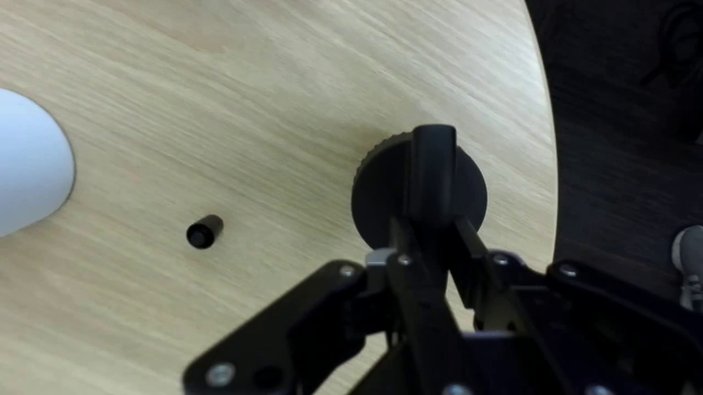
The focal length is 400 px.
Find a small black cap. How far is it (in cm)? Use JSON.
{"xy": [204, 231], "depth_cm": 25.3}
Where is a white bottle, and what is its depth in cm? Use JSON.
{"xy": [37, 165], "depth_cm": 23.3}
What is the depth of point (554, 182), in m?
0.272
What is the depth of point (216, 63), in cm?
24.7
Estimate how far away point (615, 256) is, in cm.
109.3
